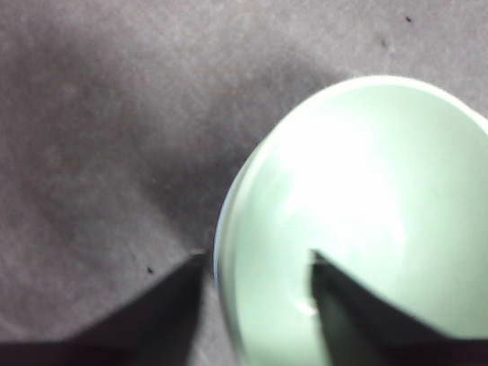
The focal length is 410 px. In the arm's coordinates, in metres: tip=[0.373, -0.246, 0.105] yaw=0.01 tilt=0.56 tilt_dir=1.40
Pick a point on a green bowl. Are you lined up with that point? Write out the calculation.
Green bowl: at (381, 175)
Where the gripper would land: (245, 262)
Error right in the picture ≈ 0.070 m
Error up in the picture ≈ 0.042 m
Picture right, in the arm's axes = (cos(yaw), sin(yaw)) = (cos(0.01), sin(0.01)) = (1.000, 0.010)
Picture up, in the arm's axes = (-sin(yaw), cos(yaw)) = (-0.010, 1.000)
Move = error right * picture right + error up * picture up = 0.070 * (1.000, 0.010) + 0.042 * (-0.010, 1.000) = (0.070, 0.043) m
Target = tip + move = (0.373, -0.246) + (0.070, 0.043) = (0.443, -0.203) m
Length of the move = sqrt(0.070^2 + 0.043^2) = 0.082 m
Lined up (within 0.02 m)? 0.082 >= 0.02, so no
